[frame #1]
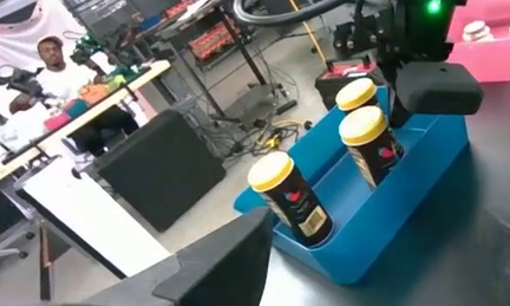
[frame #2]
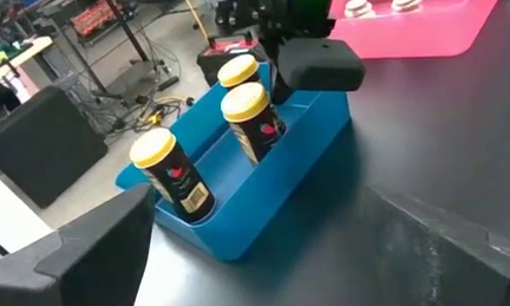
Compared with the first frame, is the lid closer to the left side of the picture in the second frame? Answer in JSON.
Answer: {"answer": "yes"}
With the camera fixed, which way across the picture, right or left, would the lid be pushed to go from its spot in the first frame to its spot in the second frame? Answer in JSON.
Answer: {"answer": "left"}
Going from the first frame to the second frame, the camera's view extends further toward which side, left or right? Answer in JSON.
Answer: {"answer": "right"}
